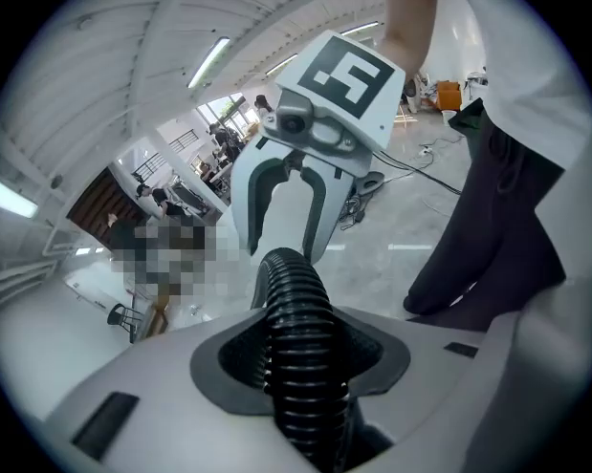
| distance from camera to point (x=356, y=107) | 8.3 cm |
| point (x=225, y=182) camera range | 337.8 cm |
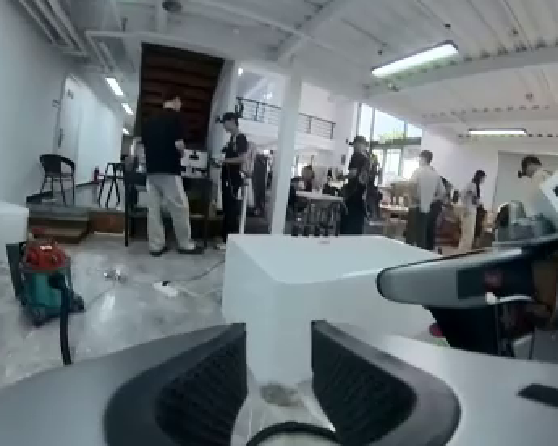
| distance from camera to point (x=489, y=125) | 372.0 cm |
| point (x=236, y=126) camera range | 283.3 cm |
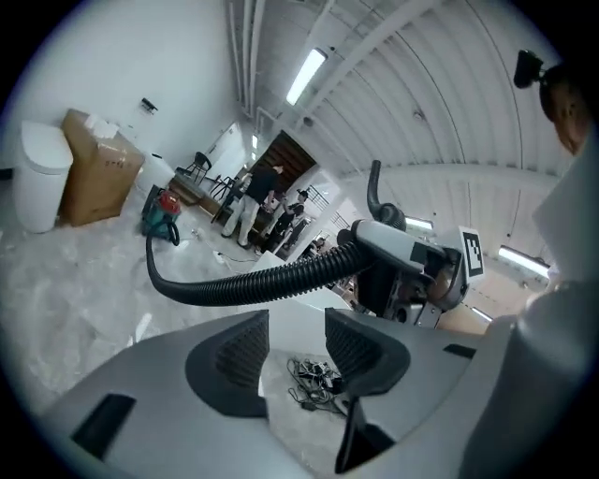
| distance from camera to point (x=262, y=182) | 226.4 cm |
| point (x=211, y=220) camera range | 265.2 cm |
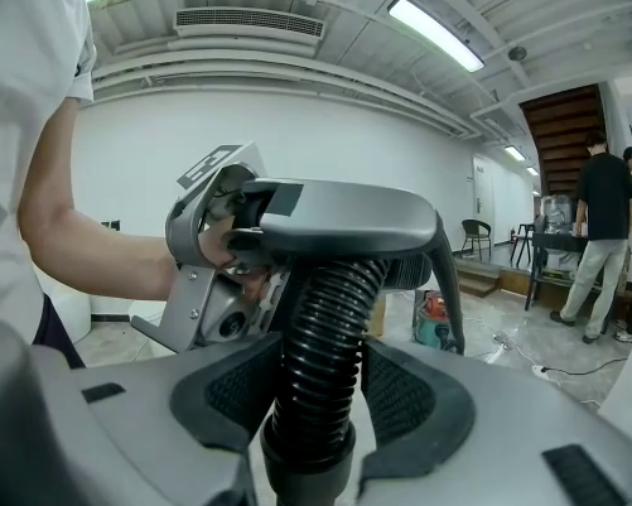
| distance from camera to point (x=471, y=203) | 312.5 cm |
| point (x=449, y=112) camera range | 202.0 cm |
